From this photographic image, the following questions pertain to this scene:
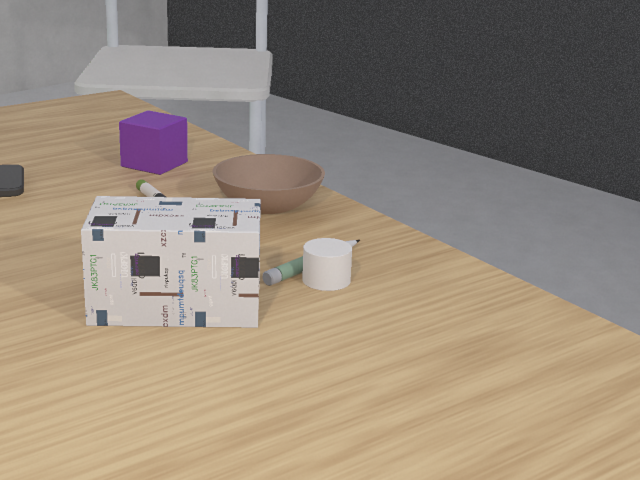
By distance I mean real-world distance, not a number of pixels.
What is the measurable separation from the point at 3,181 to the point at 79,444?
447 millimetres

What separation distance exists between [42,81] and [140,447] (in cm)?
369.7

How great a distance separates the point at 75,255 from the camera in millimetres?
867

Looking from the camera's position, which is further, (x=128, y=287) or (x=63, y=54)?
(x=63, y=54)

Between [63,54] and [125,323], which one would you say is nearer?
[125,323]

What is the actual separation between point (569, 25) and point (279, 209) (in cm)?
241.3

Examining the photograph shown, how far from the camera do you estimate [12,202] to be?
0.972 meters

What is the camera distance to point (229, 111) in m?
3.890

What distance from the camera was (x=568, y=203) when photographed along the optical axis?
10.206 feet

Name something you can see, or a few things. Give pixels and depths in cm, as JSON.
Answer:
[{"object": "cube", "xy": [153, 142], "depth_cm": 104.4}, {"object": "cylinder", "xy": [327, 264], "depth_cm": 81.2}]

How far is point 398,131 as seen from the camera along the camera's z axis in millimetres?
3728

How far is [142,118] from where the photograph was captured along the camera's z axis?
106.5 cm

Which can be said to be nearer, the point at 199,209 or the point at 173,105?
the point at 199,209

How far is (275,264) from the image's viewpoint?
0.864 meters

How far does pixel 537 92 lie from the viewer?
3292 millimetres

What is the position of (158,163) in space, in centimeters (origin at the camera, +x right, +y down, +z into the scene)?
(-15.9, -7.5, 105.0)

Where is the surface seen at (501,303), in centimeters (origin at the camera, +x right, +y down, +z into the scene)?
(13.8, 4.8, 81.1)

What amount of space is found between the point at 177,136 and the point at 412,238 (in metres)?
0.283
